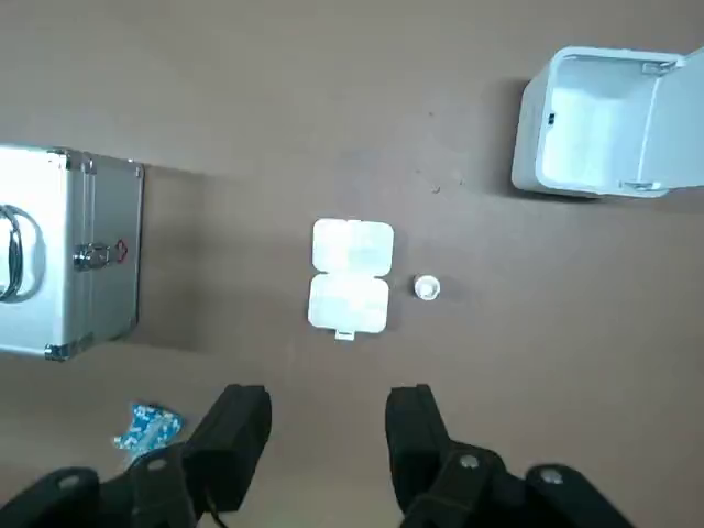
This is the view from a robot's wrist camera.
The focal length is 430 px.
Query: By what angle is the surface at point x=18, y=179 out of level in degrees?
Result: 1
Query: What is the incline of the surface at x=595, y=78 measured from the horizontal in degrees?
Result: 83
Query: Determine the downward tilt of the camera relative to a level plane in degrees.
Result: 81
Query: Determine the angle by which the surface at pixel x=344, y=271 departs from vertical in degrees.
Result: 87
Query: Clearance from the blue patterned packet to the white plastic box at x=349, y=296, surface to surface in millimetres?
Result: 262
